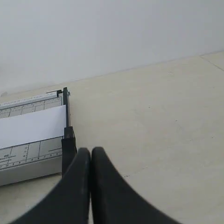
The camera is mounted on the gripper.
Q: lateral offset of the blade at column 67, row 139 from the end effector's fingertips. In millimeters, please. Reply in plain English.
That's 33 mm to the left.
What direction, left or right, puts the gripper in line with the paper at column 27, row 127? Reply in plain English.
Going by the photo, left.
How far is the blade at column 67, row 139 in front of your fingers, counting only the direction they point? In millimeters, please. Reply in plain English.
The blade at column 67, row 139 is 205 mm ahead.
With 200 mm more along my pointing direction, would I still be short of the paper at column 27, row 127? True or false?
true
